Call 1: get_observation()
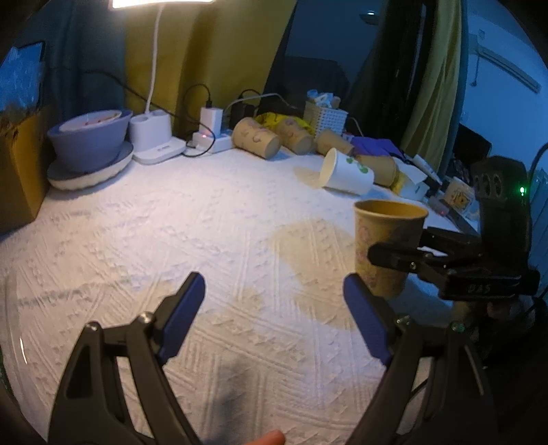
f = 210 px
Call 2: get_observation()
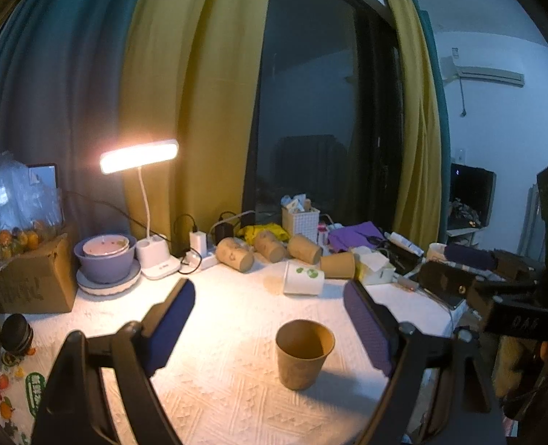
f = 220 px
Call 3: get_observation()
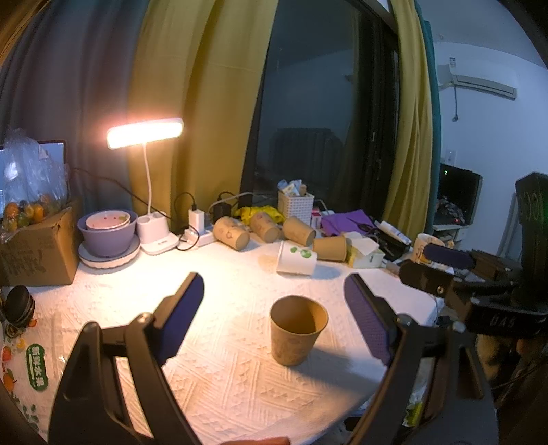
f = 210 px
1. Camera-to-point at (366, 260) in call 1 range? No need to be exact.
~0.16 meters
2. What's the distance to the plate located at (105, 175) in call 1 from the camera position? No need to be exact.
~0.23 meters
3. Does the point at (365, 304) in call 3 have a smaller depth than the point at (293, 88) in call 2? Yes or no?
Yes
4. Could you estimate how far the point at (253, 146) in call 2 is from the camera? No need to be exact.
~0.69 meters
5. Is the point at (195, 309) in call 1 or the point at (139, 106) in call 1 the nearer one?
The point at (195, 309) in call 1
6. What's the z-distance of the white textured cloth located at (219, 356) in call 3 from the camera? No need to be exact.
~0.24 meters
